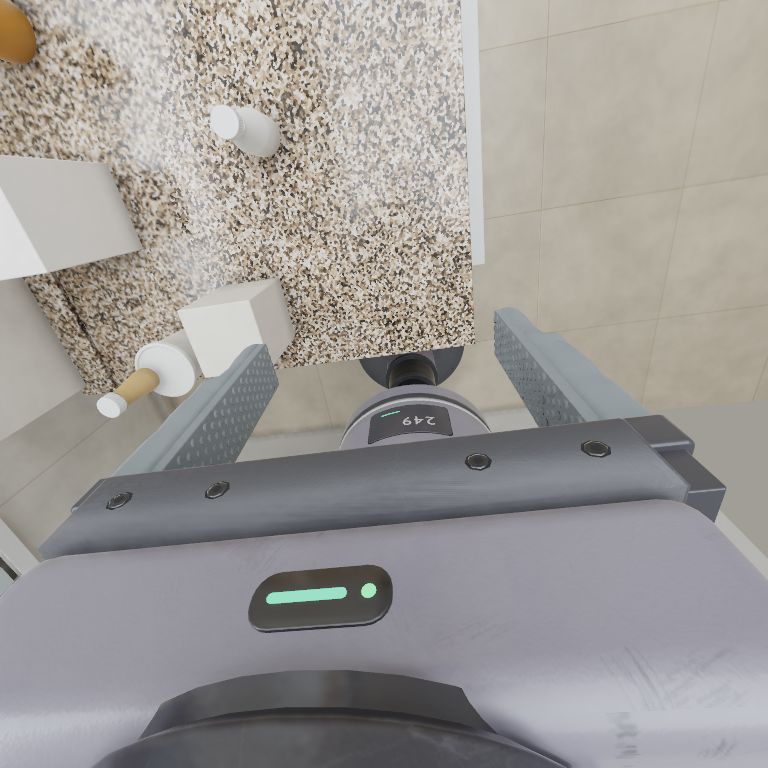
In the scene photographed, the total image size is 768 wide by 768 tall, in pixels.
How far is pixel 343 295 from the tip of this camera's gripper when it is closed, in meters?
0.508

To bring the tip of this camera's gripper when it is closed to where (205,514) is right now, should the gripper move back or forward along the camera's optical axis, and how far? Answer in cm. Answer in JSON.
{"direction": "back", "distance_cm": 11.8}

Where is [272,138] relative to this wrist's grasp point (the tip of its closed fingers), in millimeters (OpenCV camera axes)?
(-155, -328, 339)

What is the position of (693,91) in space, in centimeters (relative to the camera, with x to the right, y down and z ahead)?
(101.9, -96.3, 122.5)

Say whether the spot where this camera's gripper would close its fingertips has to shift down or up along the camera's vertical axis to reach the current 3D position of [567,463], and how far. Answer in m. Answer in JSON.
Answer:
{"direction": "down", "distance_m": 0.031}

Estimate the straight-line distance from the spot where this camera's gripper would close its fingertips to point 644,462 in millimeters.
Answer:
135

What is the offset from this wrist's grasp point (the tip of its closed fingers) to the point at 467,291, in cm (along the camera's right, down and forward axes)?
(14.9, -14.6, 47.1)

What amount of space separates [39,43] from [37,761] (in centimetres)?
83.0

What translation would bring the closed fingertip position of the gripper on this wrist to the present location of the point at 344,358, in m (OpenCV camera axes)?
(-0.075, -0.032, 0.541)

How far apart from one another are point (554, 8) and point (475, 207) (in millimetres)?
999

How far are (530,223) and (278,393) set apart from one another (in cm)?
132.8

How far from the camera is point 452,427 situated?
64.6 centimetres

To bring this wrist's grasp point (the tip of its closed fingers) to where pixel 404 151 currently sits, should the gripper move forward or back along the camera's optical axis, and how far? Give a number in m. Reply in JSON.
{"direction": "forward", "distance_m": 0.377}

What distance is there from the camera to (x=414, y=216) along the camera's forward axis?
603mm

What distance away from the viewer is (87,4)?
0.497 m

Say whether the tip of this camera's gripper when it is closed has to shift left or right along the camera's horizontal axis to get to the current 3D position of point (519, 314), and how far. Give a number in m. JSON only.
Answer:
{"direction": "right", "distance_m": 0.061}

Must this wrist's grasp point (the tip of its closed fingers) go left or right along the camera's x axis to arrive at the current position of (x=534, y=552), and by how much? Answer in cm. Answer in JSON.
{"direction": "right", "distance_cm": 2.2}

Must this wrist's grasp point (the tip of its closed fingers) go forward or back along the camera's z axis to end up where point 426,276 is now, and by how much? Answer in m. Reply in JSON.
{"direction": "forward", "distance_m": 0.462}

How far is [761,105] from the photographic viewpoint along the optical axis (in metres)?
1.235

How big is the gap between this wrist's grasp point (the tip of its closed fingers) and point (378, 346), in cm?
52.9
